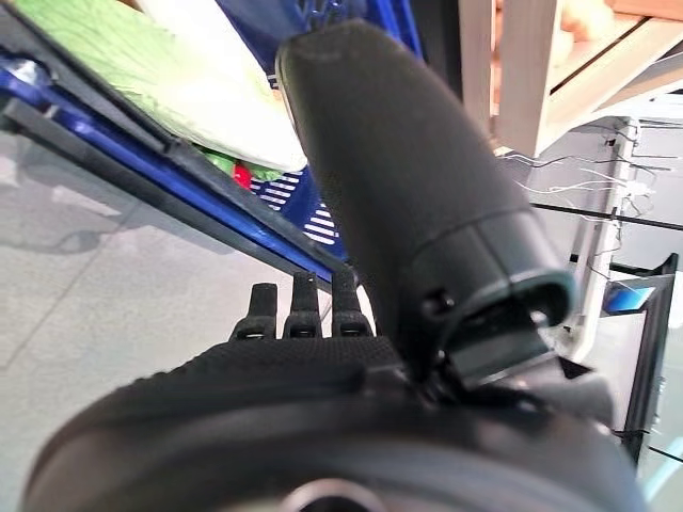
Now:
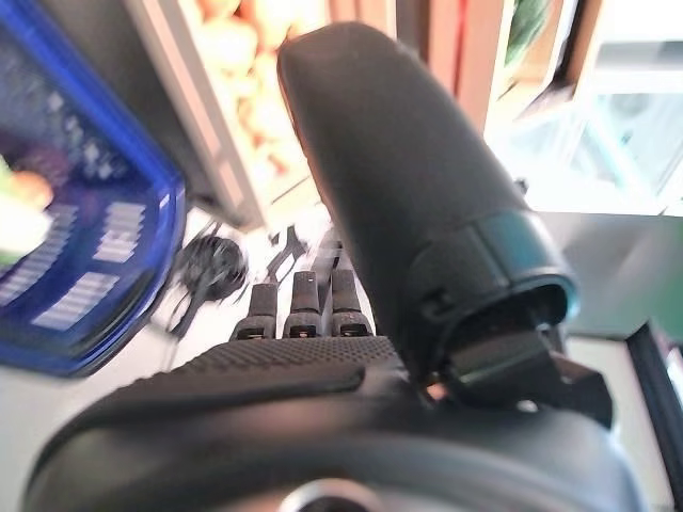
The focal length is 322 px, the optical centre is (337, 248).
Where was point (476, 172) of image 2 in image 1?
on the gripper
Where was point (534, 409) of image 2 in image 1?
on the gripper
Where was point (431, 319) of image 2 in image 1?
on the gripper
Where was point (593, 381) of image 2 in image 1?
on the gripper
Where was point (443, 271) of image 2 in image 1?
on the gripper
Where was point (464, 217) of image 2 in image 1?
on the gripper
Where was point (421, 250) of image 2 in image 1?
on the gripper
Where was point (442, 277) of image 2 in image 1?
on the gripper
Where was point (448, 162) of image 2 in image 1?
on the gripper
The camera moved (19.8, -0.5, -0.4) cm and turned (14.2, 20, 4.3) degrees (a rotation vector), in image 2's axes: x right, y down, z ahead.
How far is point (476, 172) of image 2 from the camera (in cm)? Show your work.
In image 1: it moves with the camera, so can't triangulate
Estimated depth ≈ 5.7 cm
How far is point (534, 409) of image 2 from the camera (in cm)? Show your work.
In image 1: it moves with the camera, so can't triangulate
Estimated depth ≈ 5.5 cm
